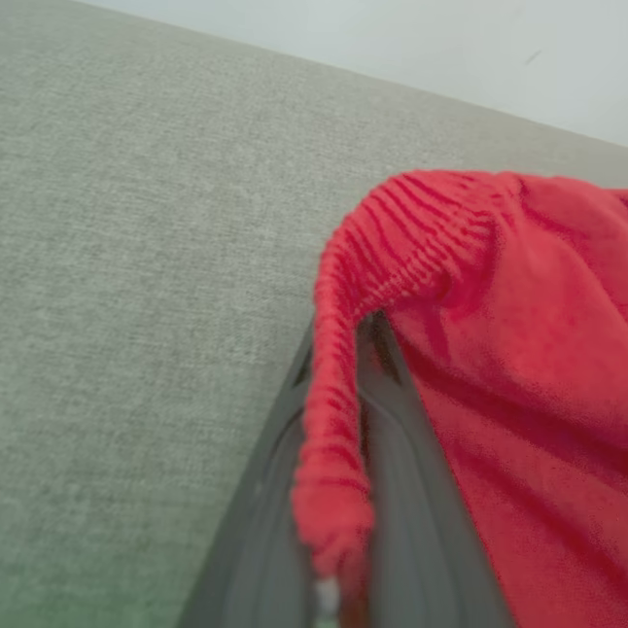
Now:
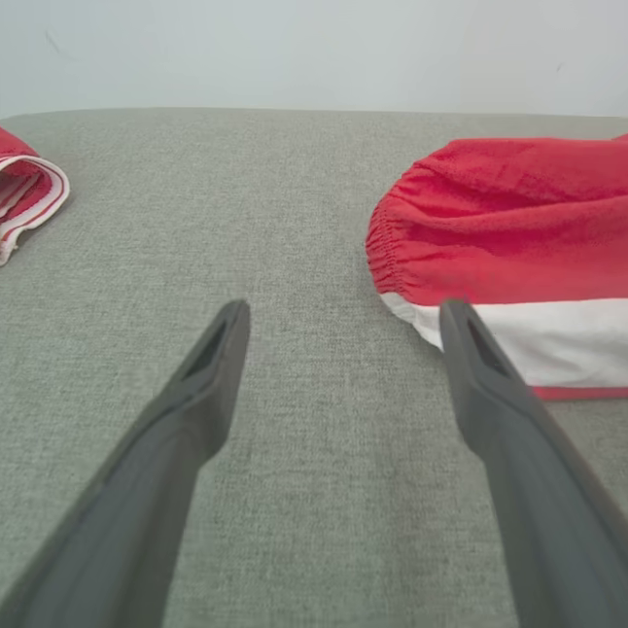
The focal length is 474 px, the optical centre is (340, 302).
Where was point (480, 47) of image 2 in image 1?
[453, 6]
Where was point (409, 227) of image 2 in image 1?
moved
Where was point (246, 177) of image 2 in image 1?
[34, 138]
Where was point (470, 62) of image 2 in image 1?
[436, 23]
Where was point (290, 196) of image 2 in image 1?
[94, 195]
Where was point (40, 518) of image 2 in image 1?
out of view
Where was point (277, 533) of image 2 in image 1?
out of view
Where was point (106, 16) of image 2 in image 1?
out of view
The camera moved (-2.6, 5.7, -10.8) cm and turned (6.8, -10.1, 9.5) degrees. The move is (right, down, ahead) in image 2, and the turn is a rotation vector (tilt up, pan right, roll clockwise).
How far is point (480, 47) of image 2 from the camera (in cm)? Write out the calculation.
In image 1: (453, 6)
Lens distortion: small
Corrected for the turn = (453, 6) rotated by (-6.8, 10.1, -9.5) degrees = (488, 46)
Shift in x = 488 - 480 = 8 px, too small to triangulate
Estimated depth ≈ 54.6 cm
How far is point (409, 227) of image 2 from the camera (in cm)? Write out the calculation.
In image 1: it moved, so can't triangulate
Estimated depth ≈ 17.6 cm
